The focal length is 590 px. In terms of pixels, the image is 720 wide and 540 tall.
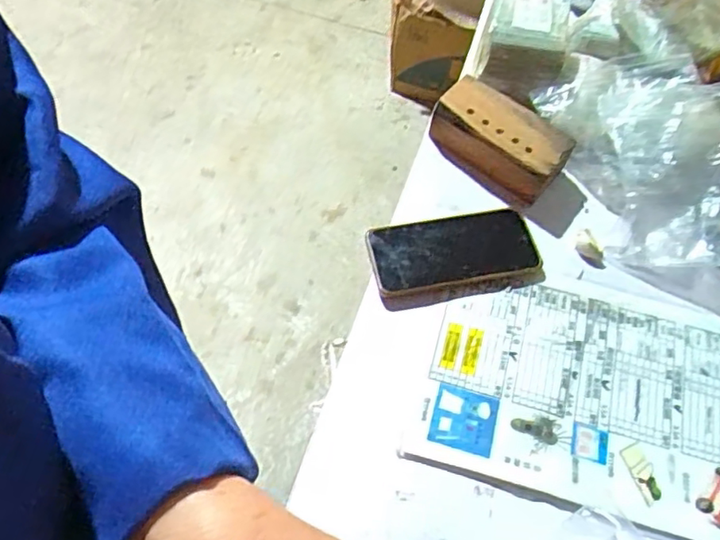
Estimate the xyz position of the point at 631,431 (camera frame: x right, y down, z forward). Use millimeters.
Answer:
(231, 138, 507)

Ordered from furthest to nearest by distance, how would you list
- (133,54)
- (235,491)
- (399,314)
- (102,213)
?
(133,54) → (399,314) → (102,213) → (235,491)

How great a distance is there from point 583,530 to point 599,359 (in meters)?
0.150

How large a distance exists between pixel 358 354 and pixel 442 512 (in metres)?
0.147

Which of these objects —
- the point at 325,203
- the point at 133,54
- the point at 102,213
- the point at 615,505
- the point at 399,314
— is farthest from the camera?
the point at 133,54

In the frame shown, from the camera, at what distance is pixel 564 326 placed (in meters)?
0.551

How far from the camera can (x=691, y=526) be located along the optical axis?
1.538 ft

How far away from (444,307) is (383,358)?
0.078 m

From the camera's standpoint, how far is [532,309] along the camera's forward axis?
1.830 feet

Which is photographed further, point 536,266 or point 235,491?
point 536,266

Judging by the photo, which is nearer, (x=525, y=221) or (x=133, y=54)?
(x=525, y=221)

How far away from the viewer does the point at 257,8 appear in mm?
1835

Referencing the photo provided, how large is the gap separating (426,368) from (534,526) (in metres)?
0.151

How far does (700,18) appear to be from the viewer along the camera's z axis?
0.633 m

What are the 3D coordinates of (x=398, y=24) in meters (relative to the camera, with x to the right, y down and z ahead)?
(0.099, -0.636, 1.540)

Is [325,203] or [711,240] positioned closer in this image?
[711,240]

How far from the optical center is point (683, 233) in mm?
578

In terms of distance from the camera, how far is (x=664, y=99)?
586 mm

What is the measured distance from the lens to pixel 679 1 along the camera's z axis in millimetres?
654

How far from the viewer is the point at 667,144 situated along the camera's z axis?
1.928ft

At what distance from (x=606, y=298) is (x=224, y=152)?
1251mm

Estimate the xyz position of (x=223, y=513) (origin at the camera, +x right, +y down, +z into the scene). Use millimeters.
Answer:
(-46, 83, 202)

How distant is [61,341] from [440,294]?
1.258 ft
